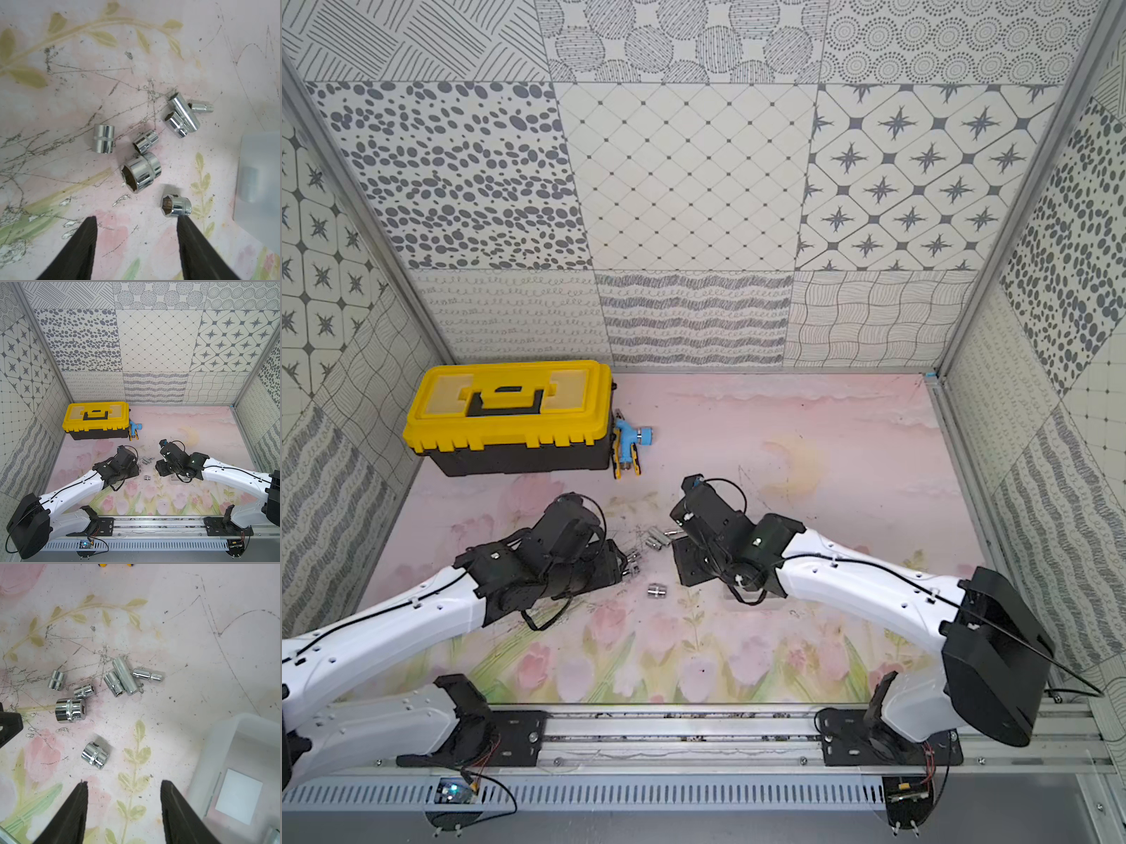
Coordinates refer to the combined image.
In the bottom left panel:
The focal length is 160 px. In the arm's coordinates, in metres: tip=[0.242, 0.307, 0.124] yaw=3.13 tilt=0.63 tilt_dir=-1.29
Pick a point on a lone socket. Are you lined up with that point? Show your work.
Lone socket: at (95, 755)
Going straight down, the gripper lands at: (141, 755)
Gap right in the image ≈ -0.056 m
Gap up in the image ≈ 0.001 m
Image right, in the arm's axes = (cos(yaw), sin(yaw)) = (cos(3.13), sin(3.13)) = (-1.000, 0.012)
Image up, in the arm's axes = (-sin(yaw), cos(yaw)) = (-0.012, -1.000)
Move = gap right · image right + gap up · image up = -0.056 · (-1.000, 0.012) + 0.001 · (-0.012, -1.000) = (0.056, -0.002) m
Goal = tip + move = (0.242, 0.307) + (0.056, -0.002) = (0.298, 0.305) m
Length of the move = √(0.056² + (-0.002)²) = 0.056 m
Lined up (within 0.02 m)? 0.056 ≥ 0.02, so no
